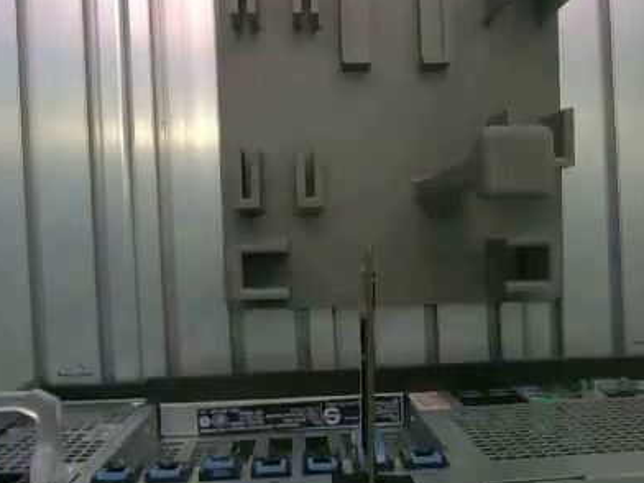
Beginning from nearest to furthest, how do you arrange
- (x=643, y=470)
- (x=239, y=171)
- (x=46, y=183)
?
(x=643, y=470) < (x=239, y=171) < (x=46, y=183)

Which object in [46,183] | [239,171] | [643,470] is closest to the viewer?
[643,470]

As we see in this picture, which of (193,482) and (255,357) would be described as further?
(255,357)

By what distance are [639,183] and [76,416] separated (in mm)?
363

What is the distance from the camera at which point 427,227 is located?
1.294ft

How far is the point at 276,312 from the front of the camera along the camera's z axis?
15.63 inches

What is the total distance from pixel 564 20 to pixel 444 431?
0.877ft

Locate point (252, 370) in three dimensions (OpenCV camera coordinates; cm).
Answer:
(-4.2, 7.9, 39.6)

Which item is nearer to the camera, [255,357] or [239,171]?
[239,171]

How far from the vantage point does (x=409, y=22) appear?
394 mm

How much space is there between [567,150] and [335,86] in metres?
0.139

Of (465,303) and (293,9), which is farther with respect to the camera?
(465,303)

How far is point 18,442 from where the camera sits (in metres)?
0.299

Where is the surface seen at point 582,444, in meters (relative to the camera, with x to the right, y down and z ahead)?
(0.110, 0.086, 0.271)

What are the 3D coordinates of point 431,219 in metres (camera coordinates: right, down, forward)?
(0.066, -0.013, 0.394)

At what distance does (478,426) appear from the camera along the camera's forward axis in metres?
0.306

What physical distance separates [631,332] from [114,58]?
0.362m

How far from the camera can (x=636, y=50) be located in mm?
408

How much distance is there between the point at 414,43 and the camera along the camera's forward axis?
394 millimetres

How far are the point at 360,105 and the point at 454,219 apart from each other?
0.089 meters

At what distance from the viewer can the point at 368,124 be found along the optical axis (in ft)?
1.290

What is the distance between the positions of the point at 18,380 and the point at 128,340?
0.070 m

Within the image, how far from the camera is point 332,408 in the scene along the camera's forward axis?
380mm
